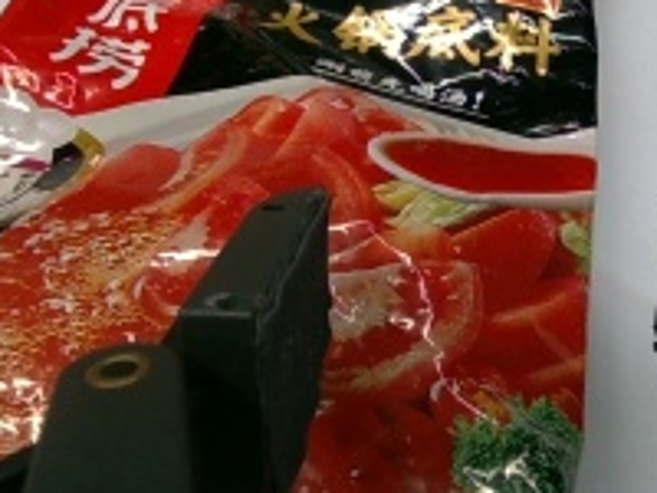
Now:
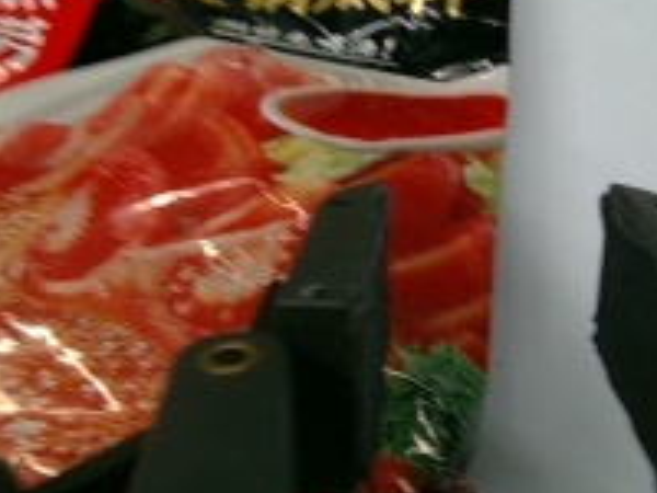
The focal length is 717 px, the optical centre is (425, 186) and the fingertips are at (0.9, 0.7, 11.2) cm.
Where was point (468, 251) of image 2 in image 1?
[563, 308]
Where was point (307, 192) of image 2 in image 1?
[416, 237]
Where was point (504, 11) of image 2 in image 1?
[592, 75]
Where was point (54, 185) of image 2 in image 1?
[170, 209]
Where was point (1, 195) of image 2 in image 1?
[120, 214]
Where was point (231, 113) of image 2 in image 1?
[340, 153]
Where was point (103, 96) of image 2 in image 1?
[210, 125]
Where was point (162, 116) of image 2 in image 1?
[272, 150]
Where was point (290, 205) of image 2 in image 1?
[397, 249]
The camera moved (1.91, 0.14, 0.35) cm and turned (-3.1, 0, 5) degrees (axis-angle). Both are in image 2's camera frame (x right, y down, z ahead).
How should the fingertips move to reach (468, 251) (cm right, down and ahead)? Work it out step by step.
Same point in image 1: (563, 308)
Lens distortion: small
Corrected for the turn = (563, 308) rotated by (3.1, 0, -5) degrees = (570, 256)
Parallax in x = 570 - 468 = 102 px
Pixels from centre = 570 - 425 = 145 px
Depth = (focal length * move right - pixels from centre * move ahead) / parallax = (717 * 1.91 - 145 * 0.35) / 102 = (1369.47 - 50.75) / 102 = 1318.72 / 102 = 12.9 cm
Right of the camera = (x - centre x) * depth / focal length = (468 - 425) * 12.9 / 717 = 0.8 cm
Down from the camera = (y - centre y) * depth / focal length = (251 - 186) * 12.9 / 717 = 1.2 cm
From the fingertips = (right, down, depth) - fingertips = (0.8, 1.2, 12.9) - (0.9, 0.7, 11.2) = (-0.1, 0.5, 1.7) cm
If I closed now, would that point be between the fingertips? maybe
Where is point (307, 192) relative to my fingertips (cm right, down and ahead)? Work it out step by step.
Same point in image 1: (416, 237)
Lens distortion: small
Corrected for the turn = (416, 237) rotated by (3.1, 0, -5) degrees = (419, 199)
Parallax in x = 419 - 307 = 112 px
Pixels from centre = 419 - 425 = -6 px
Depth = (focal length * move right - pixels from centre * move ahead) / parallax = (717 * 1.91 - (-6) * 0.35) / 112 = (1369.47 - (-2.1)) / 112 = 1371.57 / 112 = 12.2 cm
Right of the camera = (x - centre x) * depth / focal length = (307 - 425) * 12.2 / 717 = -2.0 cm
Down from the camera = (y - centre y) * depth / focal length = (192 - 186) * 12.2 / 717 = 0.1 cm
From the fingertips = (right, down, depth) - fingertips = (-2.0, 0.1, 12.2) - (0.9, 0.7, 11.2) = (-2.9, -0.6, 1.0) cm
If I closed now, would that point be between the fingertips? maybe
